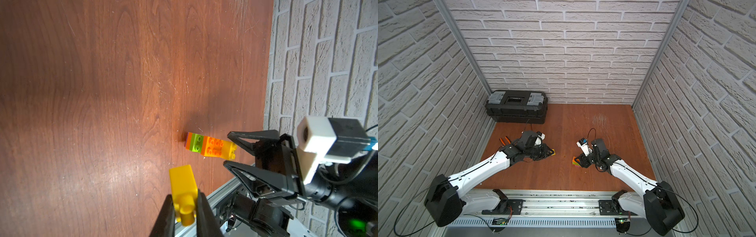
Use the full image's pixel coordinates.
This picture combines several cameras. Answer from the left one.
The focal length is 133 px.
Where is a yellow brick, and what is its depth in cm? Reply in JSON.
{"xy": [183, 184], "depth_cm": 7.8}
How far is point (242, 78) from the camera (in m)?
0.434
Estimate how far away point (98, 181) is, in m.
0.181
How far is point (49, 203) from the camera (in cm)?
14.9
